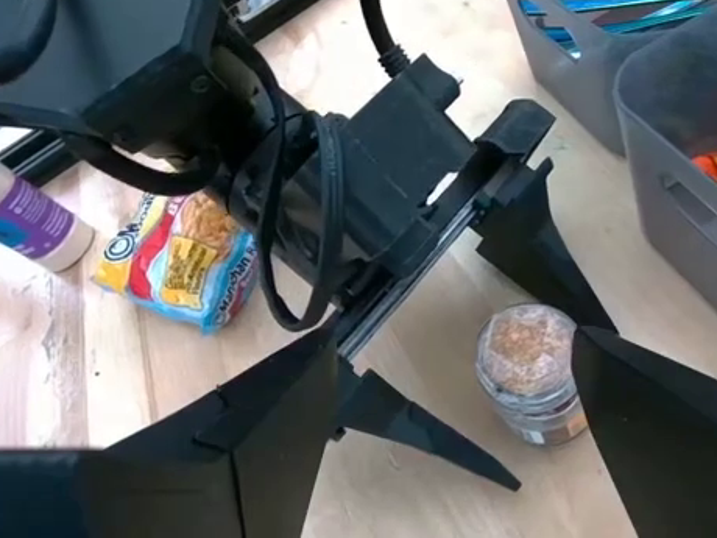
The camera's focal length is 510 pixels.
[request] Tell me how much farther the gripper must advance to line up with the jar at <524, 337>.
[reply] Approximately 0.054 m.
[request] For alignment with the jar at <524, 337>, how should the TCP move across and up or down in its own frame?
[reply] Right 0.030 m, then down 0.028 m.
